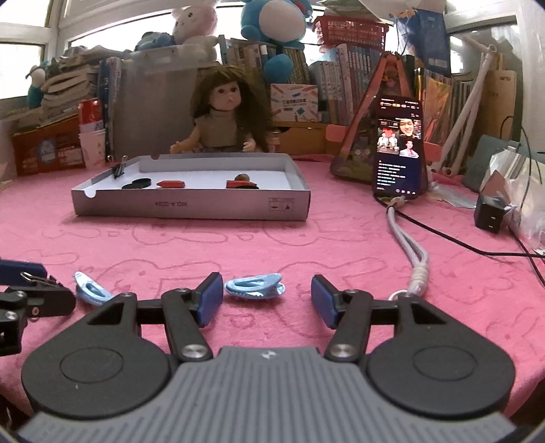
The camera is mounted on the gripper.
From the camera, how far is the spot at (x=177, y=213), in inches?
10.6 inches
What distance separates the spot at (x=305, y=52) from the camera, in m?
0.640 meters
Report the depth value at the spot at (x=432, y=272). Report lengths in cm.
19.0 centimeters
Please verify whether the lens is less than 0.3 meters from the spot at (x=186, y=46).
No
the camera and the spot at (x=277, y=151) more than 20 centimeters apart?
Yes
